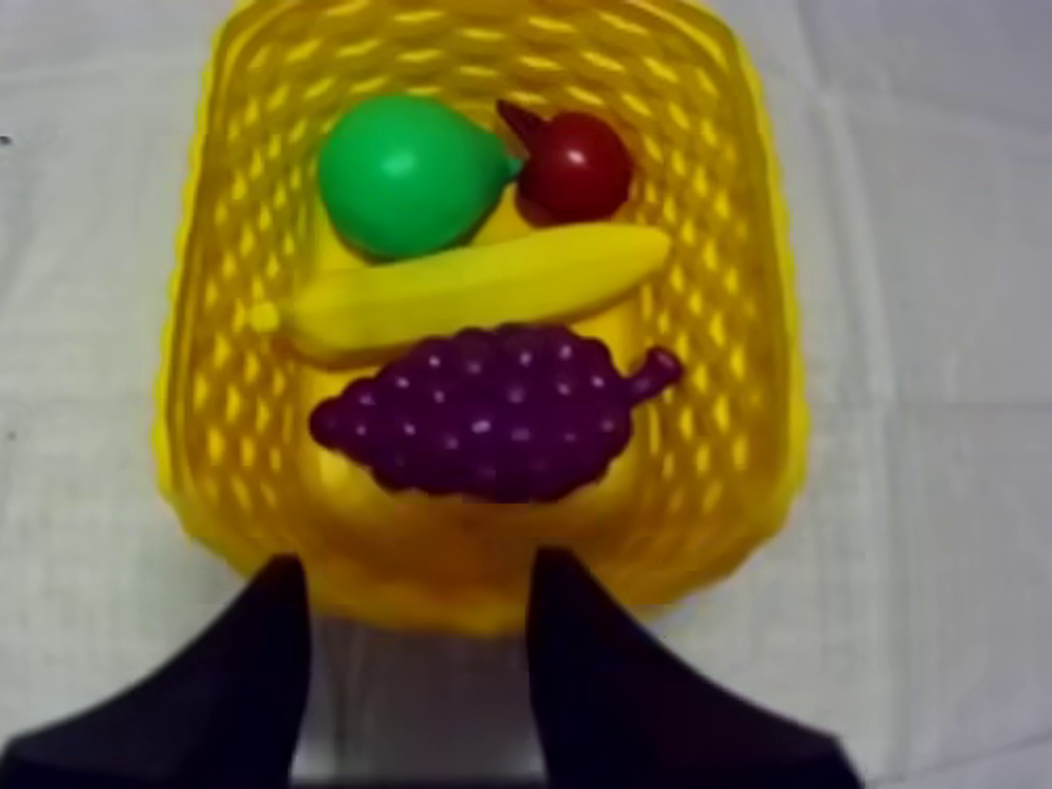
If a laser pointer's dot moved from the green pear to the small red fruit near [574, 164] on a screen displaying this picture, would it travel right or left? right
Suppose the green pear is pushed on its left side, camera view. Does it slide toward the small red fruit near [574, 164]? yes
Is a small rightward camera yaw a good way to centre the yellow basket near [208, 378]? no
